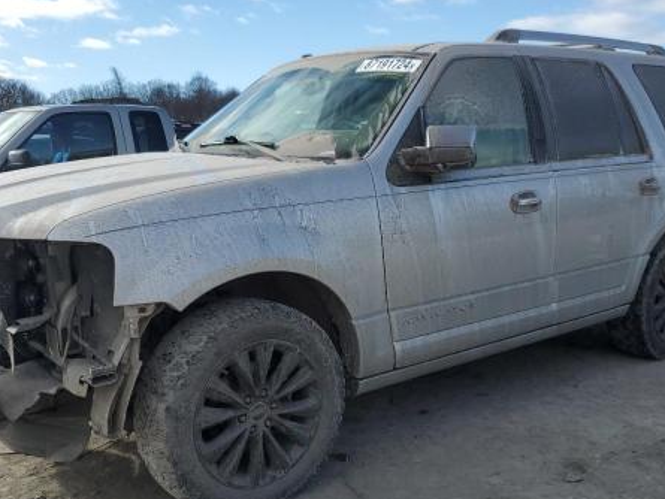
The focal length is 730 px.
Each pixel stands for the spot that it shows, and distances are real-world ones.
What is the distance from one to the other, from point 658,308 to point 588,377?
28.2 inches

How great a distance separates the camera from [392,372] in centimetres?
346

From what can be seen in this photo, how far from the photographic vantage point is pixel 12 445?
118 inches

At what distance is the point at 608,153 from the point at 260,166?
7.45 ft

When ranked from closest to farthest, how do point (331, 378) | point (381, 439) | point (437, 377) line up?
point (331, 378), point (381, 439), point (437, 377)

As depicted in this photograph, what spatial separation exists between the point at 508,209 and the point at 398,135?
29.8 inches

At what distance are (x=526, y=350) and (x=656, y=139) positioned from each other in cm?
169

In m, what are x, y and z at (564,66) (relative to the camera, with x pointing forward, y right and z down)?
(4.30, 1.34, -1.06)

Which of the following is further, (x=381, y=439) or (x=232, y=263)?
(x=381, y=439)

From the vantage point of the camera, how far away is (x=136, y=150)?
758 centimetres

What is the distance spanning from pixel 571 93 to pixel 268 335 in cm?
245

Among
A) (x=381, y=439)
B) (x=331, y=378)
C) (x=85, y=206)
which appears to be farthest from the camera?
(x=381, y=439)

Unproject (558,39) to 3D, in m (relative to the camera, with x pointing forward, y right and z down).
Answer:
(4.65, 1.41, -1.31)

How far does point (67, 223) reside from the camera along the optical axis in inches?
101

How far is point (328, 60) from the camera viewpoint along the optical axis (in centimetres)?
412

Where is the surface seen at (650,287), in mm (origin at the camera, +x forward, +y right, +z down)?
(4757, 2069, 249)

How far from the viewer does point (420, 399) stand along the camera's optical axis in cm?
441

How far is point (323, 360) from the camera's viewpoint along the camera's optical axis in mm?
3120

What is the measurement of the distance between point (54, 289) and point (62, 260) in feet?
0.41

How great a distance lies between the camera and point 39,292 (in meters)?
3.01

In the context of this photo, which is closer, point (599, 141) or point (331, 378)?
point (331, 378)

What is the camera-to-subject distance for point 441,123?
3601 mm
